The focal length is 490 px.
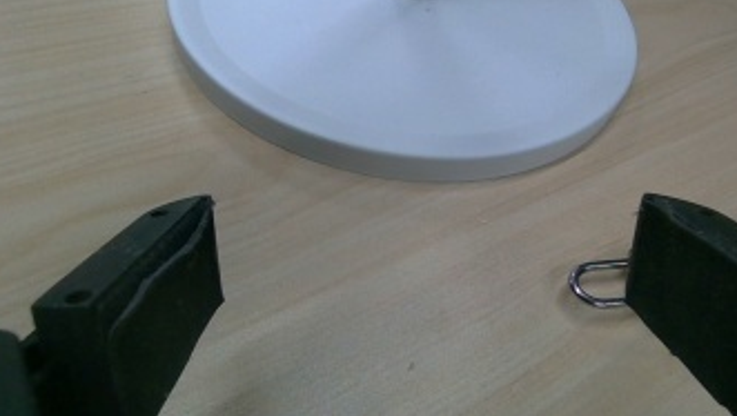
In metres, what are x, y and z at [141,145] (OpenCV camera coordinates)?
(-0.078, -0.021, 0.165)

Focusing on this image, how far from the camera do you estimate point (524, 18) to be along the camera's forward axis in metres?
0.213

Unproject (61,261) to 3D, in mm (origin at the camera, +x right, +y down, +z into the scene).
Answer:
(-87, 15, 139)

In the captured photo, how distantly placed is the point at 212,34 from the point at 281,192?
7.3 cm

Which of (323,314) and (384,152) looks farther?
(384,152)

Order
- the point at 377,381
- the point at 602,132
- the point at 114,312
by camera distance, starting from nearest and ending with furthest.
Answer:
the point at 114,312 → the point at 377,381 → the point at 602,132

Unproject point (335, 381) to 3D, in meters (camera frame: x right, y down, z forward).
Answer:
(-0.009, 0.045, 0.127)

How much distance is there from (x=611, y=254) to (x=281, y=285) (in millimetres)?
106

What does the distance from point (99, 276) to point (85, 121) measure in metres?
0.129

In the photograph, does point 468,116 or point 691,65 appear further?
point 691,65

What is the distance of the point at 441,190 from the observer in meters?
0.167

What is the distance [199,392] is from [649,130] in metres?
0.190

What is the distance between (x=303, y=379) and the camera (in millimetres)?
127

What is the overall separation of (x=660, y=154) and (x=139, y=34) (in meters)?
0.216

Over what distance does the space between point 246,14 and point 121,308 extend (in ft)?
0.522

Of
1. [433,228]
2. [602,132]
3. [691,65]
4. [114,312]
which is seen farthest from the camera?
[691,65]

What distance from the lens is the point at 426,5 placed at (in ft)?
0.692

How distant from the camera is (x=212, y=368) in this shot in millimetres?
126

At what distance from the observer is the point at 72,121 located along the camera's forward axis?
0.555 feet

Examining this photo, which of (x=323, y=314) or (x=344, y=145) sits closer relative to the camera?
(x=323, y=314)

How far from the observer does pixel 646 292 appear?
0.092 meters

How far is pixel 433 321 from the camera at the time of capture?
0.139m

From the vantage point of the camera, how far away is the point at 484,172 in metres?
0.168
